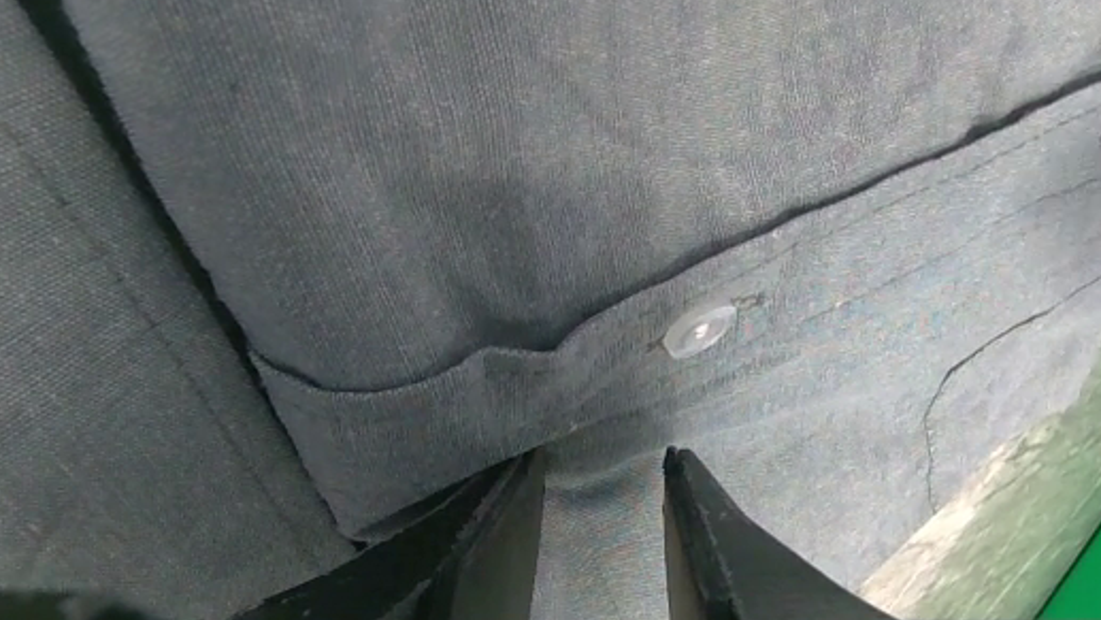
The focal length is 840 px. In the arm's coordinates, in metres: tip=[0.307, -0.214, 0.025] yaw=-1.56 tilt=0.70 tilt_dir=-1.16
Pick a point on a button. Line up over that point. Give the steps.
Button: at (703, 327)
Spot straight below the gripper: (592, 456)
Error right in the image ≈ 0.025 m
Error up in the image ≈ 0.018 m
Image right, in the arm's axes = (cos(yaw), sin(yaw)) = (cos(-1.56), sin(-1.56)) = (0.011, -1.000)
Image up, in the arm's axes = (-sin(yaw), cos(yaw)) = (1.000, 0.011)
Move = error right × image right + error up × image up = 0.025 × (0.011, -1.000) + 0.018 × (1.000, 0.011) = (0.018, -0.025) m
Target = tip + move = (0.307, -0.214) + (0.018, -0.025) = (0.325, -0.239) m
Length of the move = √(0.018² + (-0.025)²) = 0.031 m
Already lined up (within 0.02 m)? 0.031 ≥ 0.02, so no
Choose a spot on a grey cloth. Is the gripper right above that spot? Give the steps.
Grey cloth: at (475, 111)
Spot straight below the gripper: (592, 456)
Error right in the image ≈ -0.016 m
Error up in the image ≈ 0.067 m
Image right, in the arm's axes = (cos(yaw), sin(yaw)) = (cos(-1.56), sin(-1.56)) = (0.011, -1.000)
Image up, in the arm's axes = (-sin(yaw), cos(yaw)) = (1.000, 0.011)
Move = error right × image right + error up × image up = -0.016 × (0.011, -1.000) + 0.067 × (1.000, 0.011) = (0.067, 0.017) m
Target = tip + move = (0.307, -0.214) + (0.067, 0.017) = (0.374, -0.197) m
Length of the move = √(0.067² + 0.017²) = 0.069 m
Lined up (within 0.02 m)? 0.069 ≥ 0.02, so no
